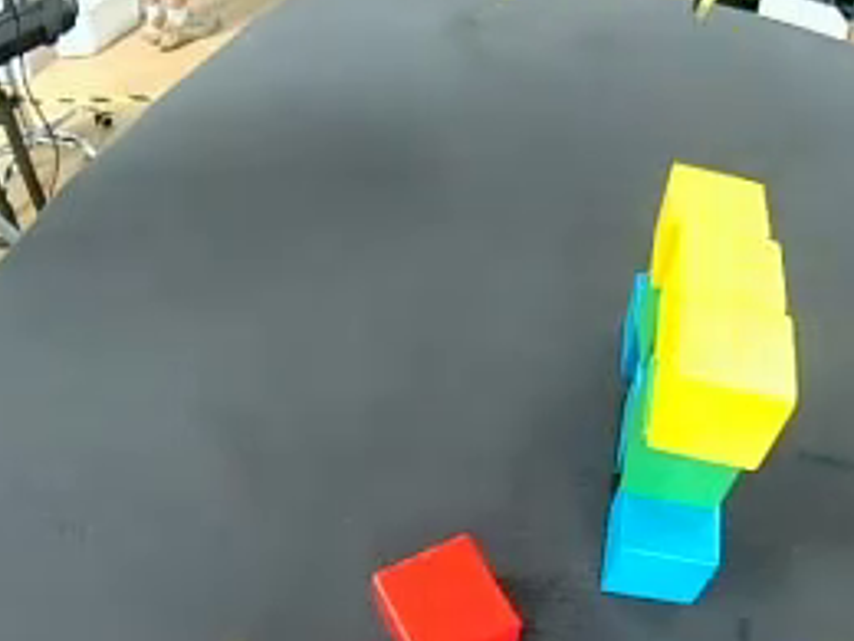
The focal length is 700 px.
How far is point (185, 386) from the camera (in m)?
0.25
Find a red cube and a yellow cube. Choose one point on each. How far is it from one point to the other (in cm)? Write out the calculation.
Red cube: at (454, 626), depth ≈ 17.4 cm
Yellow cube: at (724, 356), depth ≈ 15.8 cm
Gap across the image ≈ 9.4 cm
Depth gap = 17.4 - 15.8 = 1.6 cm
Straight-line distance = sqrt(gap across the image^2 + depth gap^2) = sqrt(9.4^2 + 1.6^2) = 9.5 cm
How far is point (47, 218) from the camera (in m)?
0.32
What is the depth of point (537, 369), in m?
0.27
